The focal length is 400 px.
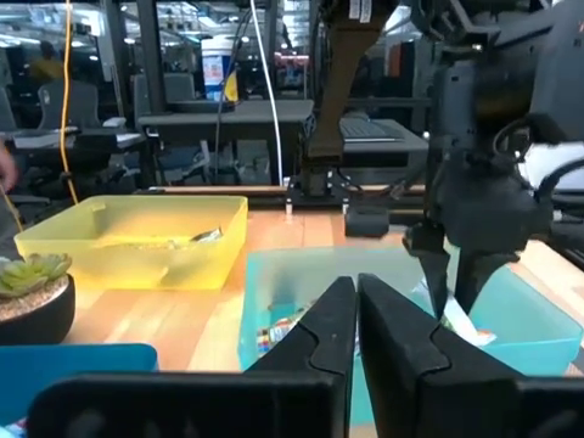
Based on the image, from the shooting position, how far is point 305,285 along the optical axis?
44.4 cm

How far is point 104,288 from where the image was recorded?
0.497 m

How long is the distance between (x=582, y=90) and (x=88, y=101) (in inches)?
118.22

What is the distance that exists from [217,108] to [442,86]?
3.217 feet

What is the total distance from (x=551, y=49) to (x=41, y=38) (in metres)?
4.106

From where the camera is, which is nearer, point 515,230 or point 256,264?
point 515,230

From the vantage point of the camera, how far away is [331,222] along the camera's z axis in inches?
27.77

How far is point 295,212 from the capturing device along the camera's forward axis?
0.758 meters

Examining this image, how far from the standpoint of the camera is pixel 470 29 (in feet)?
0.818

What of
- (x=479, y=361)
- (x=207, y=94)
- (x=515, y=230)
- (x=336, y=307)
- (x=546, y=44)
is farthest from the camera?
(x=207, y=94)

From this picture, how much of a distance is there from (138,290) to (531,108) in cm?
45.2

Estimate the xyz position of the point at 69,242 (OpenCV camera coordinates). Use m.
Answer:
(-0.257, 0.028, 0.465)

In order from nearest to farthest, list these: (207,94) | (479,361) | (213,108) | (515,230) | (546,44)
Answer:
(479,361) < (546,44) < (515,230) < (213,108) < (207,94)

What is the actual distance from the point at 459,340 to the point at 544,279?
0.520 meters

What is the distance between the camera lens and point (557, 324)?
29.9 centimetres

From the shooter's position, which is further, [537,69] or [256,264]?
[256,264]

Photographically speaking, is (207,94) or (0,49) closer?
(207,94)

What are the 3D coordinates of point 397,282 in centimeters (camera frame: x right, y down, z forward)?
(12.2, 7.4, 45.0)

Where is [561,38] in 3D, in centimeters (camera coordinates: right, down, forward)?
(14.2, -9.5, 20.0)

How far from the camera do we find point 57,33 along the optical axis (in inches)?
131.96

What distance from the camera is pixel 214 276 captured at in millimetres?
481

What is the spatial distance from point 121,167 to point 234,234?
1983mm

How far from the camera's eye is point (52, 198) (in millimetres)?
2196
